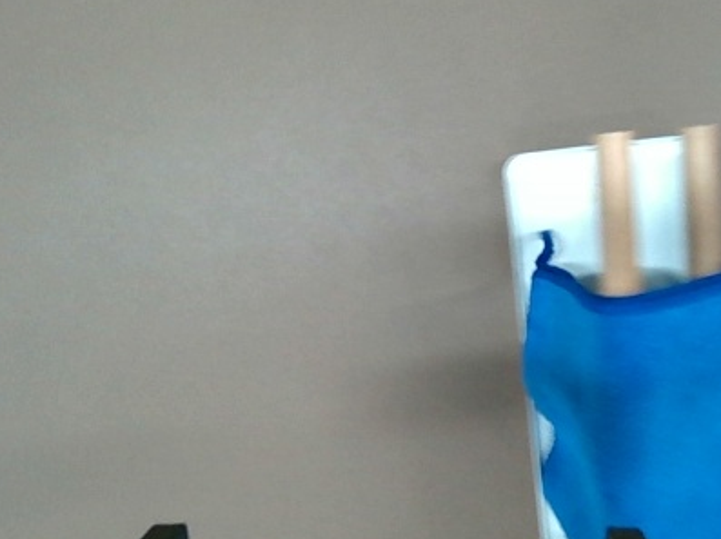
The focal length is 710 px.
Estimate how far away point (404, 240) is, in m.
0.41
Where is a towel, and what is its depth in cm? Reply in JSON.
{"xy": [645, 407], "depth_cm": 28.8}
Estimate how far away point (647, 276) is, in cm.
40.2
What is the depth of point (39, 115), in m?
0.41
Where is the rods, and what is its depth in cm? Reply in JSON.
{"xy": [612, 207], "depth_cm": 26.9}
